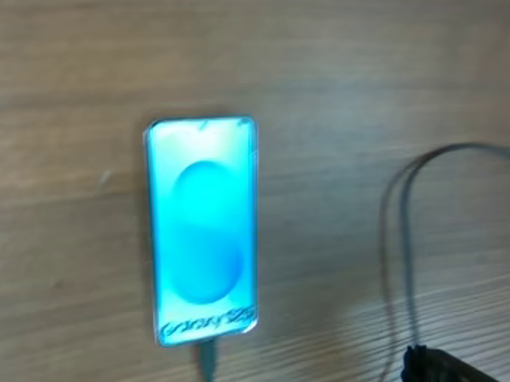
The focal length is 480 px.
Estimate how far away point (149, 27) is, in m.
0.280
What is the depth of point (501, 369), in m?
0.462
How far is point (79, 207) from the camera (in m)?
0.283
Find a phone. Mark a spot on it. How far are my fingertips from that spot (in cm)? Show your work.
Where the fingertips would meet: at (184, 371), depth ≈ 9.5 cm
Phone: at (199, 147), depth ≈ 29.6 cm
Forward = object depth - fingertip depth = 29.6 - 9.5 = 20.1 cm
Right of the fingertips ≈ 0.7 cm
Down from the fingertips ≈ -6.6 cm
Total distance = √(forward² + right² + down²) = √(20.1² + 0.7² + (-6.6)²) = 21.2 cm
